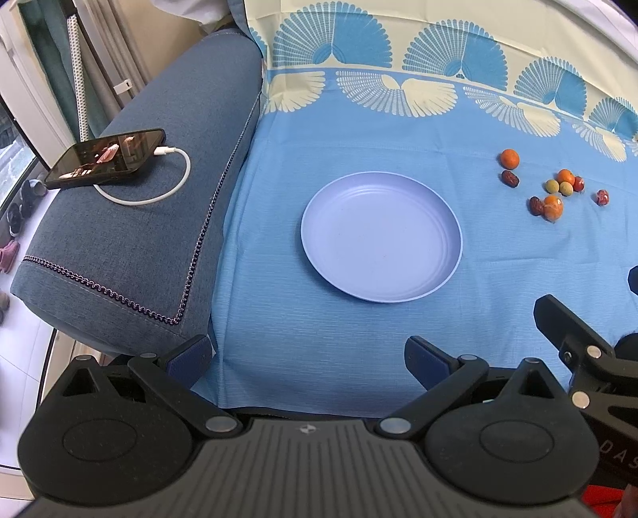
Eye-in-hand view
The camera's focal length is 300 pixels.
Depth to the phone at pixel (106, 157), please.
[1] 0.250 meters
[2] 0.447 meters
[1] 0.250 meters
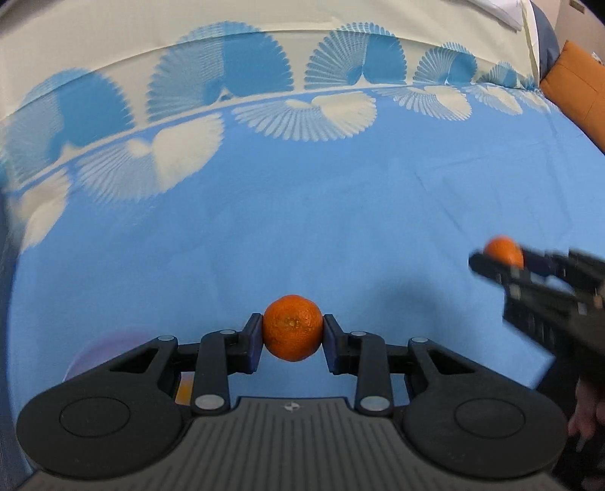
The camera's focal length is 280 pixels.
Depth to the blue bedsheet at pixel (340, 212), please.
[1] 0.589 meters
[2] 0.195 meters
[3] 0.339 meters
[3] 0.339 meters
